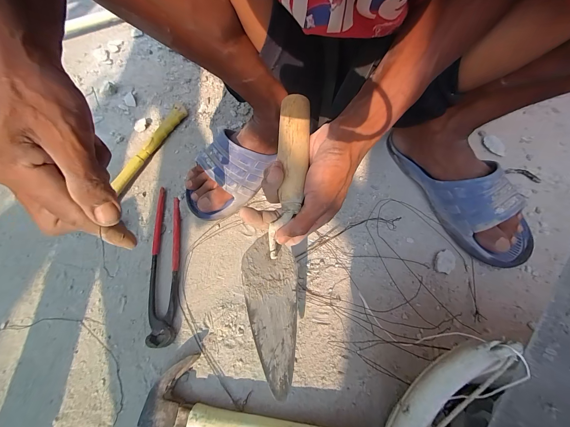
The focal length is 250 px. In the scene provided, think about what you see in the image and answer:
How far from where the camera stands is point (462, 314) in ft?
1.034

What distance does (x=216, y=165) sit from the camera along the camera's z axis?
0.387 meters

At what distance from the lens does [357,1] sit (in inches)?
7.61

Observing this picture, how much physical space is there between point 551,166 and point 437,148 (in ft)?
0.807

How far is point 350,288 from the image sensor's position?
13.30 inches

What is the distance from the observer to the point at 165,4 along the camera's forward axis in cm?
18.2

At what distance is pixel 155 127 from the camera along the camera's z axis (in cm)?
49.8

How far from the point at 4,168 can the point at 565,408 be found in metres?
0.366

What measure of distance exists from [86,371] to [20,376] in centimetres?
8.1

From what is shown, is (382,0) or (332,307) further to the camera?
(332,307)

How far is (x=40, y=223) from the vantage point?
0.186 meters

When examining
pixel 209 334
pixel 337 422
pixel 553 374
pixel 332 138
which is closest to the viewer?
pixel 553 374

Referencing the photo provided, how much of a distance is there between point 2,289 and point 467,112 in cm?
67.6

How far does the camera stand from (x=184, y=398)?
285 mm

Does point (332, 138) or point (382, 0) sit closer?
point (382, 0)

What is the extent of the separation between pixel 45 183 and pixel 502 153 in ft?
1.968

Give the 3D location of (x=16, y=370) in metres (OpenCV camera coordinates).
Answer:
(-0.335, 0.196, 0.307)

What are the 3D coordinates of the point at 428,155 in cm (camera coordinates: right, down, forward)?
(21.0, -8.5, 36.1)

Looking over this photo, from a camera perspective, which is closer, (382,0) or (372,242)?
(382,0)

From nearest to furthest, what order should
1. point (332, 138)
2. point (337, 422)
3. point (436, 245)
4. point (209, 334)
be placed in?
1. point (332, 138)
2. point (337, 422)
3. point (209, 334)
4. point (436, 245)

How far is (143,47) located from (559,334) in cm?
84.7

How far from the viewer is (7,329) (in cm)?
32.8

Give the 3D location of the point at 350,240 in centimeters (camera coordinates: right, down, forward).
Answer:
(9.8, 4.0, 37.2)
